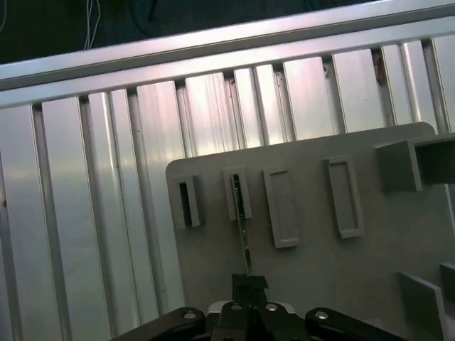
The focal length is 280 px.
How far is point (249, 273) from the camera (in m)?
0.21
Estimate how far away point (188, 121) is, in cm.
22.7
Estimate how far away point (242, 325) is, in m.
0.10
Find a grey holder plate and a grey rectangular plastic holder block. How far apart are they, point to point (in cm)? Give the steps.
Grey holder plate: pixel (332, 238), depth: about 21.0 cm
Grey rectangular plastic holder block: pixel (343, 186), depth: about 20.3 cm
Gap across the image: about 4.0 cm
Depth gap = 21.0 - 20.3 = 0.7 cm
Straight-line distance = sqrt(gap across the image^2 + depth gap^2) = sqrt(4.0^2 + 0.7^2) = 4.1 cm
